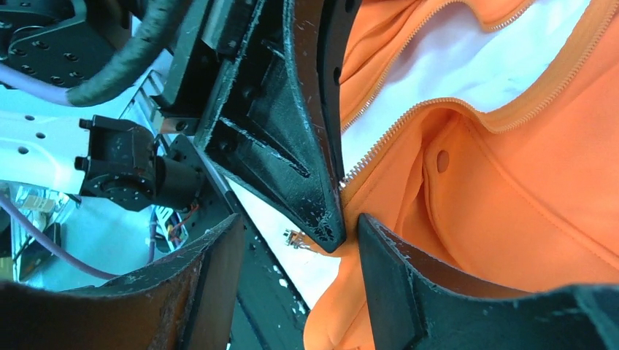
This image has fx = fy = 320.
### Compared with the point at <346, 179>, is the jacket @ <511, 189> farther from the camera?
Yes

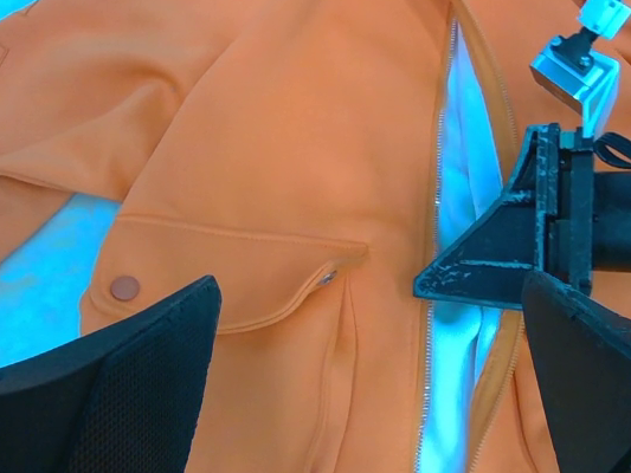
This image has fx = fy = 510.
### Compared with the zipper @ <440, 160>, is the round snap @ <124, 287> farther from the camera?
No

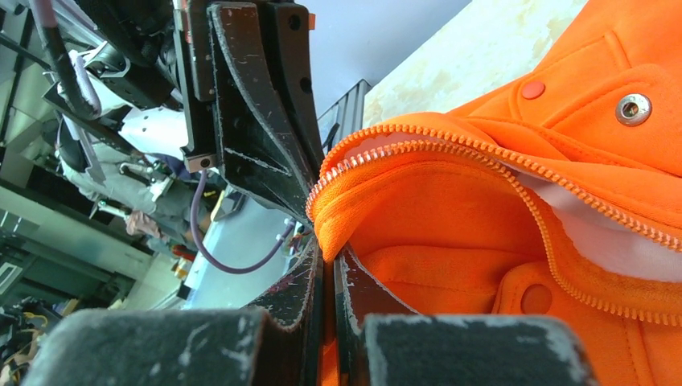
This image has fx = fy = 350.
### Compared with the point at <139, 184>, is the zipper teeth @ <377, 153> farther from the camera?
No

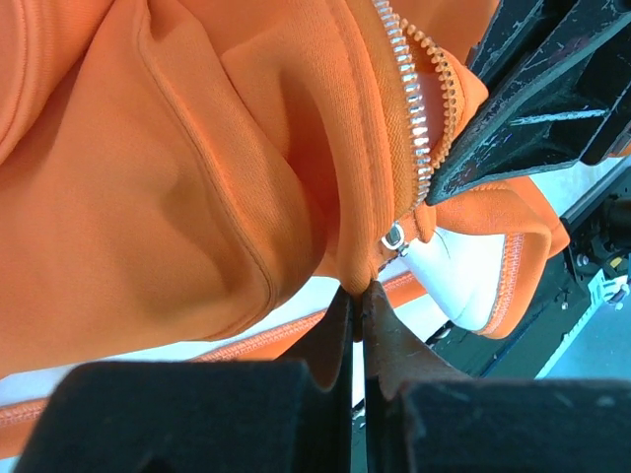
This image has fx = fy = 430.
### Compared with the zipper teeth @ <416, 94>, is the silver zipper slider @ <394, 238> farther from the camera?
Yes

